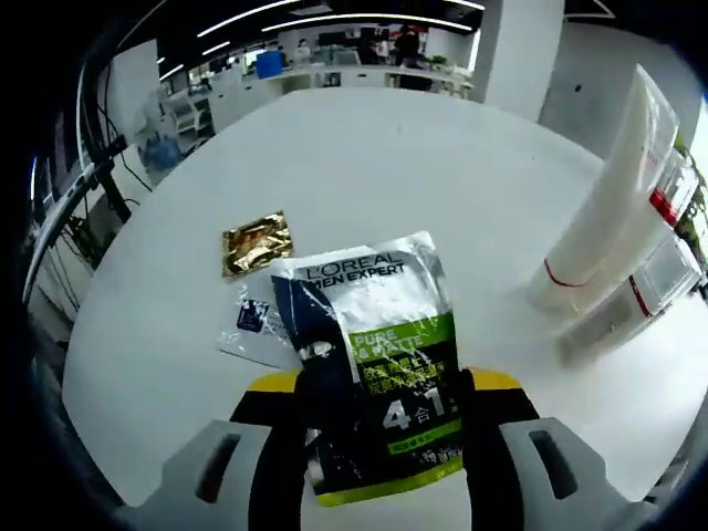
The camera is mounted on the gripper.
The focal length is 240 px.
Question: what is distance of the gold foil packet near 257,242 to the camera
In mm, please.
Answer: About 179 mm.

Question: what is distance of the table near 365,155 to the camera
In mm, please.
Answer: About 281 mm.

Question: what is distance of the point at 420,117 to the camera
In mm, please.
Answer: About 422 mm.

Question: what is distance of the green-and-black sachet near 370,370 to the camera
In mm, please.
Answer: About 119 mm.

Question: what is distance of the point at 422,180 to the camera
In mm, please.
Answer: About 248 mm.

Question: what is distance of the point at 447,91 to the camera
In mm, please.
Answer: About 2268 mm.

